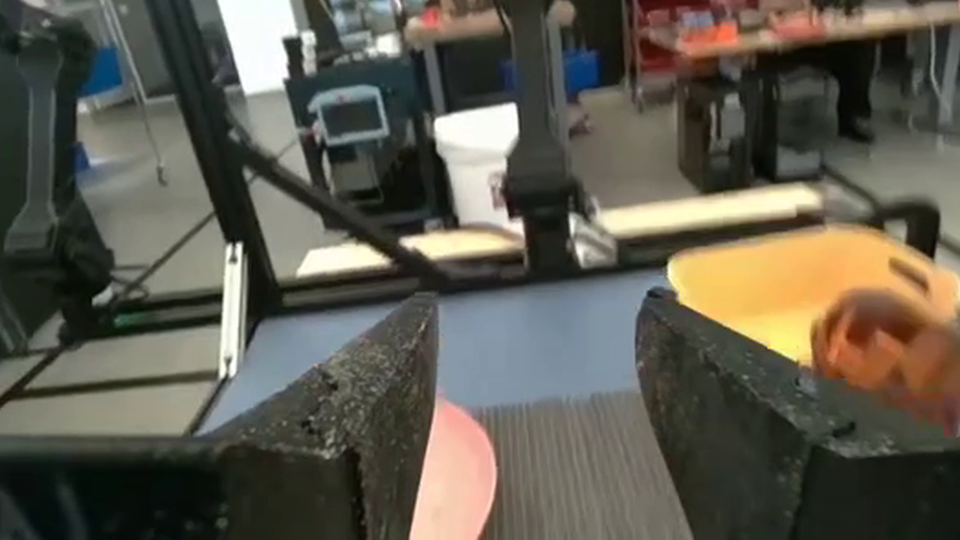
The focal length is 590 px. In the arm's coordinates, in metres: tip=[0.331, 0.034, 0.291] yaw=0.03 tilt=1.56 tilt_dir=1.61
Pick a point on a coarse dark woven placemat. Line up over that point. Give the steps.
Coarse dark woven placemat: pixel (586, 485)
Going straight down, the gripper lands: below the picture
Error right in the picture ≈ 0.020 m
Error up in the picture ≈ 0.236 m
Picture right, in the arm's axes = (cos(yaw), sin(yaw)) = (cos(0.03), sin(0.03)) = (1.000, 0.030)
Picture up, in the arm's axes = (-sin(yaw), cos(yaw)) = (-0.030, 1.000)
Move = error right × picture right + error up × picture up = 0.020 × (1.000, 0.030) + 0.236 × (-0.030, 1.000) = (0.013, 0.237) m
Goal = tip + move = (0.331, 0.034) + (0.013, 0.237) = (0.344, 0.271) m
Distance to move = √(0.013² + 0.237²) = 0.237 m
Lined up before the move (within 0.02 m)? 0.237 ≥ 0.02, so no
